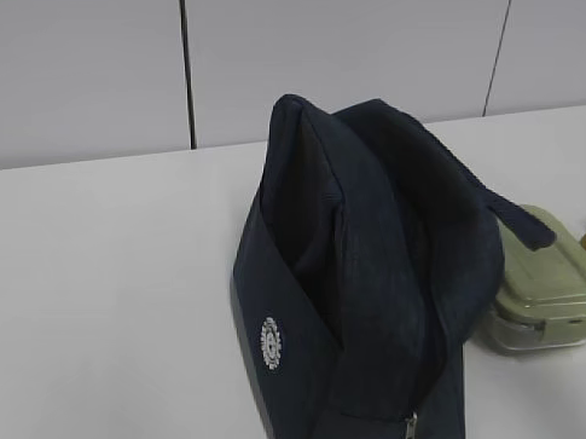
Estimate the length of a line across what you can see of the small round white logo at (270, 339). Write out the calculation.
Physical size ≈ 3.5 cm
Edge pixels: (270, 317), (270, 369)
Size in the image = 369 - 317 = 52 px
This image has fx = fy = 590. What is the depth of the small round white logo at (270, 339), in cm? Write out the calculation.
Depth = focal length · physical size / size in the image = 590 · 3.5 / 52 = 39.7 cm
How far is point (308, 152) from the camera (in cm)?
37.0
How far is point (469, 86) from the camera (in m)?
0.745
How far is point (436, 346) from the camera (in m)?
0.298
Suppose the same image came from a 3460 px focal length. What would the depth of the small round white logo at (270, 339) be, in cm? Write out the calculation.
Depth = focal length · physical size / size in the image = 3460 · 3.5 / 52 = 232.9 cm
